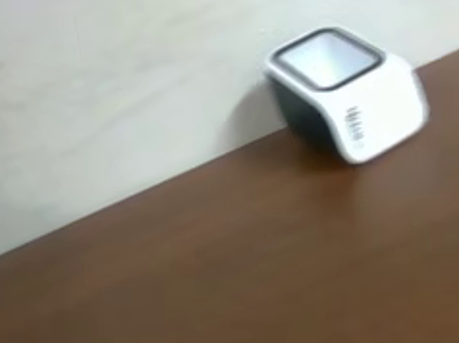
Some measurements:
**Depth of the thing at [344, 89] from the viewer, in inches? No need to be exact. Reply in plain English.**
The thing at [344, 89] lies at roughly 21 inches from the camera.

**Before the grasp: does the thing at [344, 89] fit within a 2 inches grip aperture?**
no

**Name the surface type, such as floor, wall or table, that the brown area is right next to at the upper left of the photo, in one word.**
Wall

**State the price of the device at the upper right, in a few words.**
Can't tell from the photo

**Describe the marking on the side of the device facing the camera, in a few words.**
A row of short dark lines

